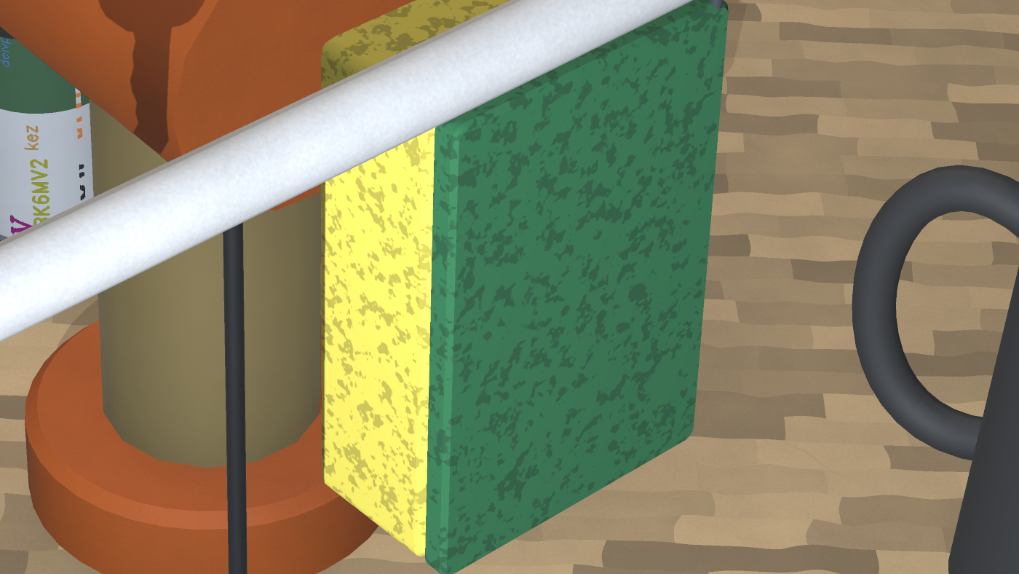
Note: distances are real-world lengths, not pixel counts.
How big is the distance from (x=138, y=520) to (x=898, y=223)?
0.373 meters

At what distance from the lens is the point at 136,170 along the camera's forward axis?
0.990m

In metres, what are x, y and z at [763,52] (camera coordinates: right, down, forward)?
(0.099, -0.091, 1.317)

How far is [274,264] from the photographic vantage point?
39.92 inches

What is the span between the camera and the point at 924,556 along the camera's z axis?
108.3 cm

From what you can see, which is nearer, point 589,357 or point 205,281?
point 589,357

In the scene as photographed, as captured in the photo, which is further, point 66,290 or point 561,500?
point 561,500

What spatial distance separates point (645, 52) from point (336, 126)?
7.7 cm

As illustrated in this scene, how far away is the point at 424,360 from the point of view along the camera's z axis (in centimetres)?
59.7

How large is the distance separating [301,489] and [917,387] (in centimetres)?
32.8

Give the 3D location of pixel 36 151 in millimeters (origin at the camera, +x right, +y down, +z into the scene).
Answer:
(-160, -46, 1148)

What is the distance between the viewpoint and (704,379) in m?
1.152

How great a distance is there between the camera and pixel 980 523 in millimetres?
736

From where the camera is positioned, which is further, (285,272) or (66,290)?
(285,272)

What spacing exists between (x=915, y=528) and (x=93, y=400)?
0.876ft

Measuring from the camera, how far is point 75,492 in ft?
3.426

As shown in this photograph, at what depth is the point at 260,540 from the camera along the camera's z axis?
1.040 meters

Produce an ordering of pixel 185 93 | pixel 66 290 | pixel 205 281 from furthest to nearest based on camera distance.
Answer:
1. pixel 205 281
2. pixel 185 93
3. pixel 66 290

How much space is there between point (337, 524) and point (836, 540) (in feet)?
0.532

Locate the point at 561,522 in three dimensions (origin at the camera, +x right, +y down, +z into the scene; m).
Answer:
(0.017, 0.076, 1.090)

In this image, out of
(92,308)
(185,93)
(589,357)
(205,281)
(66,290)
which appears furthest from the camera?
(92,308)

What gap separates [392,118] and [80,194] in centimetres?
64.0

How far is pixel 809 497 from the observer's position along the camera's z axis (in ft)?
3.622
